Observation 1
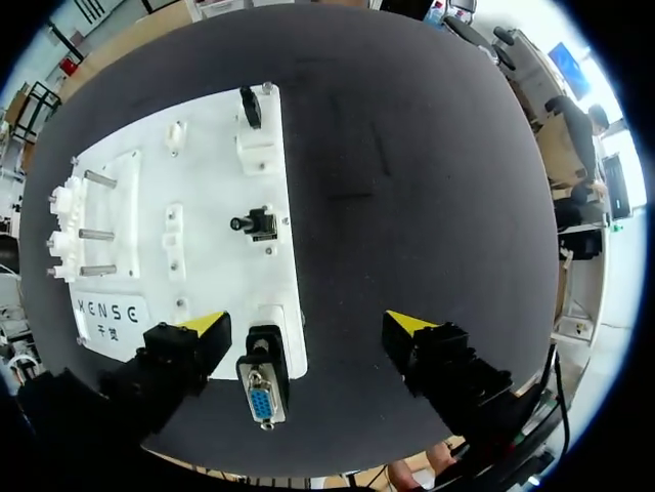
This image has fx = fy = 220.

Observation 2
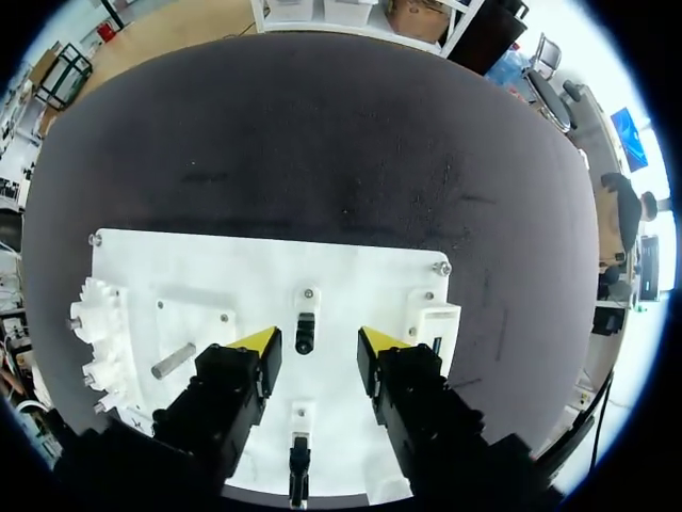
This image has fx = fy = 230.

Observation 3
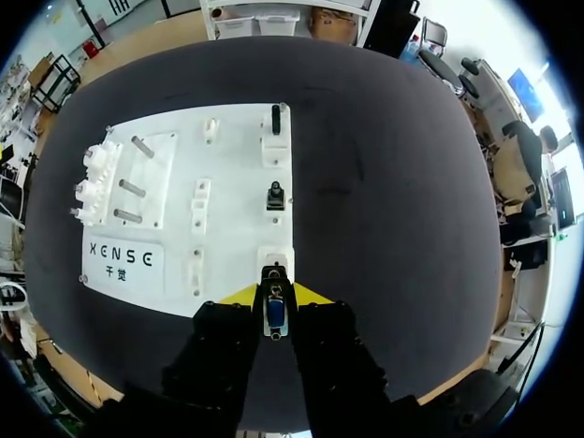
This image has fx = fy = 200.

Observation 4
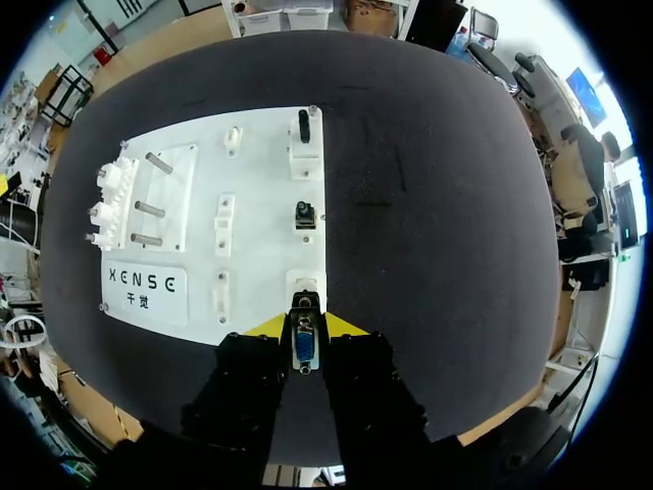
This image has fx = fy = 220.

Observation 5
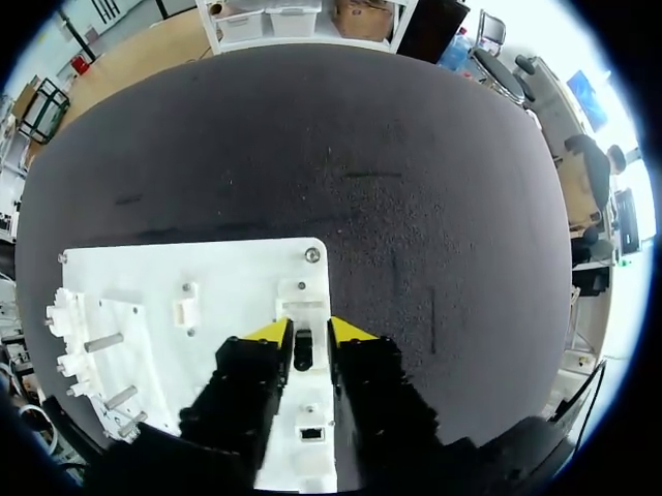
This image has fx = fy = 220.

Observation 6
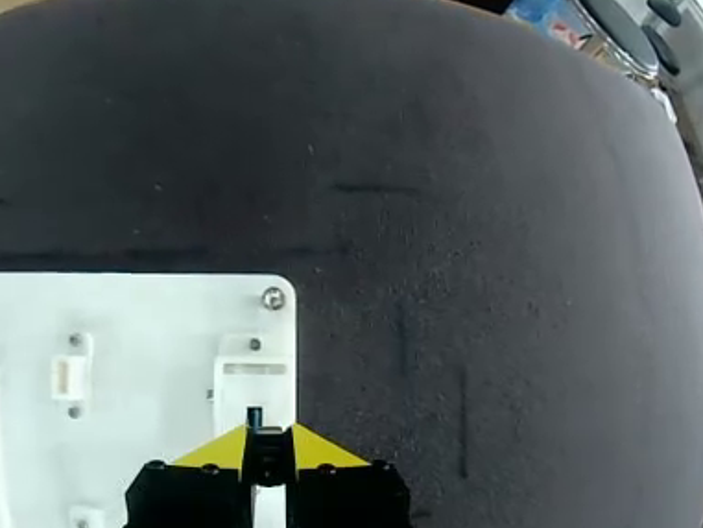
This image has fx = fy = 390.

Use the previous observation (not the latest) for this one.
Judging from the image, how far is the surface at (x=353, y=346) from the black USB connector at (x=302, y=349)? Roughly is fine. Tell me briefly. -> I get 3 cm.
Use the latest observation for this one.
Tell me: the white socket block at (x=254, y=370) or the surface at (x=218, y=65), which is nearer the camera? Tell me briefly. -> It looks like the white socket block at (x=254, y=370) is nearer.
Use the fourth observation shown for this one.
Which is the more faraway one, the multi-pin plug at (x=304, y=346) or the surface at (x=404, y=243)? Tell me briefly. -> The surface at (x=404, y=243) is more distant.
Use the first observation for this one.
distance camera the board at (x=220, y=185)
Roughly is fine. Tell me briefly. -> Its depth is about 15 cm.
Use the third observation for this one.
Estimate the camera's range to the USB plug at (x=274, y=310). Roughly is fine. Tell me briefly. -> The USB plug at (x=274, y=310) sits about 10 cm away.
